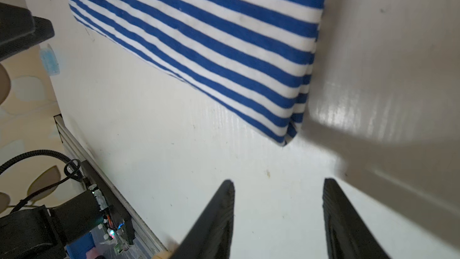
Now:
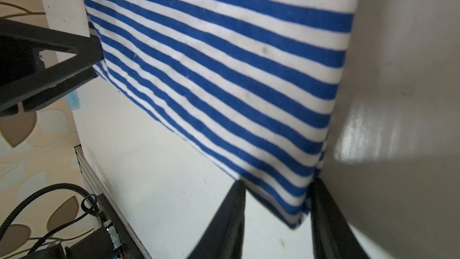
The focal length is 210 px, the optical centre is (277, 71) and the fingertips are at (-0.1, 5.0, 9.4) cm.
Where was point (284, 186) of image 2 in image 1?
[274, 101]
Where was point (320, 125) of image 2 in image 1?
[309, 34]
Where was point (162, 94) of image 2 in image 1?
[154, 30]
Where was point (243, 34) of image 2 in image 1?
out of view
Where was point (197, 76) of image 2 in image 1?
[190, 7]
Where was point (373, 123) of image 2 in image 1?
[356, 44]
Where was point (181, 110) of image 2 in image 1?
[174, 43]
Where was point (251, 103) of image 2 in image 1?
[244, 25]
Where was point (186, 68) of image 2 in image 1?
[179, 0]
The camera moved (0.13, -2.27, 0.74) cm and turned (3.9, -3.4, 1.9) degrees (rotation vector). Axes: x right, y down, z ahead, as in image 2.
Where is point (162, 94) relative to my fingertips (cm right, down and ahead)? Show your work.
In image 1: (154, 30)
Lens distortion: small, but non-square pixels can throw off triangulation
Depth by eye ≈ 12.2 cm
Right of the camera = (x − centre x) × depth ÷ focal length = (162 − 277) × 12.2 ÷ 210 = -6.7 cm
Down from the camera = (y − centre y) × depth ÷ focal length = (94 − 71) × 12.2 ÷ 210 = 1.3 cm
Offset = (right, down, depth) − fingertips = (-6.7, 1.3, 12.2) − (-0.1, 5.0, 9.4) = (-6.6, -3.7, 2.8) cm
Would closing now pinch that exact spot? no
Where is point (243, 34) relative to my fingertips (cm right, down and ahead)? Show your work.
In image 1: out of view, so can't triangulate
Depth by eye ≈ 7.6 cm
Right of the camera = (x − centre x) × depth ÷ focal length = (243 − 277) × 7.6 ÷ 210 = -1.2 cm
Down from the camera = (y − centre y) × depth ÷ focal length = (34 − 71) × 7.6 ÷ 210 = -1.3 cm
Offset = (right, down, depth) − fingertips = (-1.2, -1.3, 7.6) − (-0.1, 5.0, 9.4) = (-1.1, -6.3, -1.8) cm
Would closing now pinch that exact spot? no
